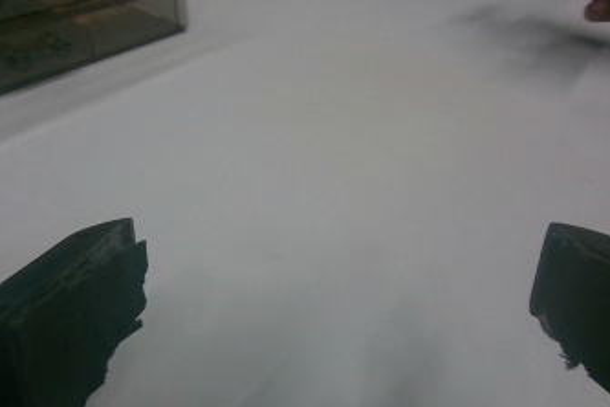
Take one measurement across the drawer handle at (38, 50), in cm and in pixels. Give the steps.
True size ≈ 3.5 cm
Edges: (5, 61), (66, 42)
Size in pixels = √((66 - 5)² + (61 - 42)²) = 64 px
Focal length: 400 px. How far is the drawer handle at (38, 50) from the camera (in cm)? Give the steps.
Distance = focal length · true size / size in pixels = 400 · 3.5 / 64 = 21.9 cm
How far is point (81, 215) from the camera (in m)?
0.176
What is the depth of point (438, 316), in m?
0.162
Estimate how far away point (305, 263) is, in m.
0.172
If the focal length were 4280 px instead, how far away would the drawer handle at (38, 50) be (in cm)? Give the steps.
Distance = focal length · true size / size in pixels = 4280 · 3.5 / 64 = 234.1 cm
